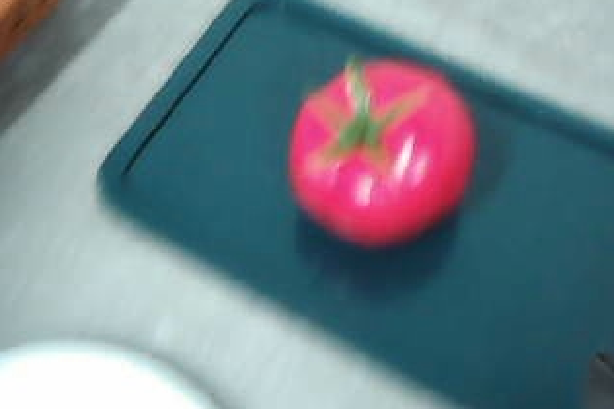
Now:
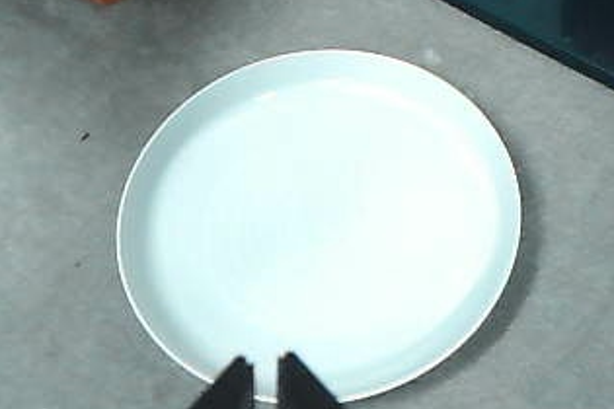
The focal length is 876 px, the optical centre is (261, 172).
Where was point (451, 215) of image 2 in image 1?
out of view
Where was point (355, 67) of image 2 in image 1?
[75, 371]
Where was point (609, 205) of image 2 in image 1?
out of view
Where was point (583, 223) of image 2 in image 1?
out of view
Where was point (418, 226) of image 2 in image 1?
out of view
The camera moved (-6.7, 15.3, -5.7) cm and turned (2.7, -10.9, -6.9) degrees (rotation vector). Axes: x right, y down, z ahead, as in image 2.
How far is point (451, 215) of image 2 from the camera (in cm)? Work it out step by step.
Same point in image 1: out of view, so can't triangulate
Estimated depth ≈ 40.4 cm
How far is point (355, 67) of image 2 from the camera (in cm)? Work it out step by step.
Same point in image 1: (75, 371)
Lens distortion: small
With the camera's turn undone = (75, 371) rotated by (-2.7, 10.9, 6.9) degrees = (218, 396)
Parallax in y = 396 - 67 = 329 px
Pixels from centre = 396 - 172 = 224 px
Depth = (focal length * move down - pixels from centre * move ahead) / parallax = (876 * 15.3 - 224 * (-5.7)) / 329 = (13402.8 - (-1276.8)) / 329 = 14679.6 / 329 = 44.6 cm
